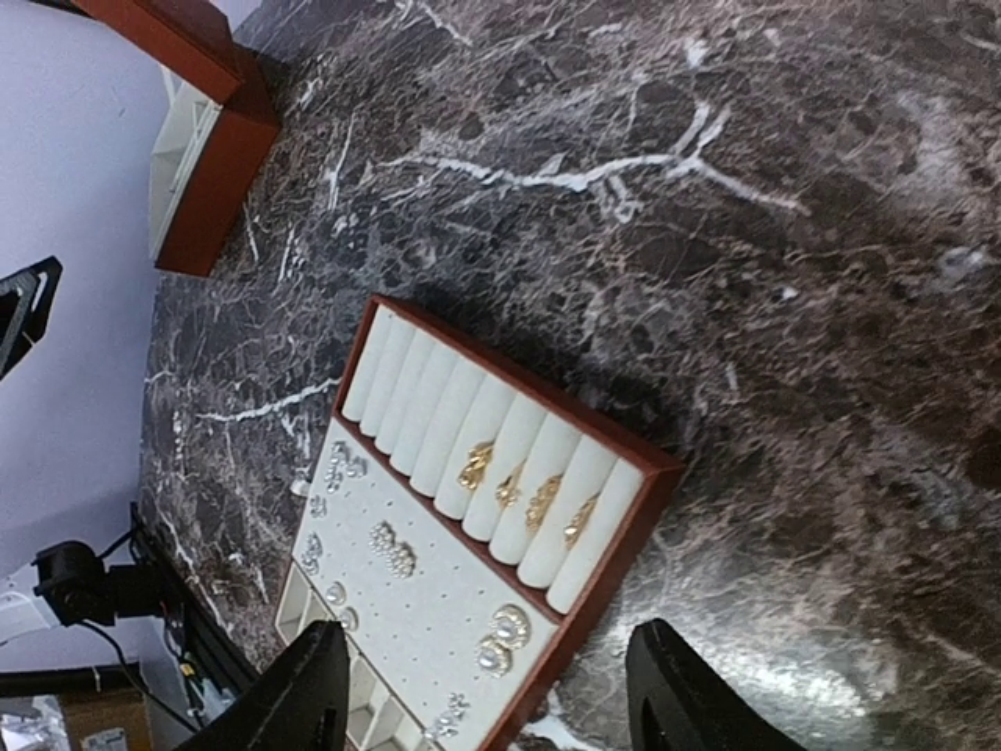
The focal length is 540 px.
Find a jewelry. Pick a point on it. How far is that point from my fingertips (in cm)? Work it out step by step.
Where the fingertips would meet: at (488, 648), depth ~ 9.4 cm
Jewelry: at (543, 499), depth ~ 16.7 cm
Forward = object depth - fingertip depth = 16.7 - 9.4 = 7.3 cm
Right of the fingertips ~ 1.8 cm
Down from the fingertips ~ -1.3 cm
Straight-line distance = sqrt(forward**2 + right**2 + down**2) = sqrt(7.3**2 + 1.8**2 + (-1.3)**2) = 7.6 cm
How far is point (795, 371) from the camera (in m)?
0.14
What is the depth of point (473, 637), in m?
0.18
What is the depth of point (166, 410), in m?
0.54
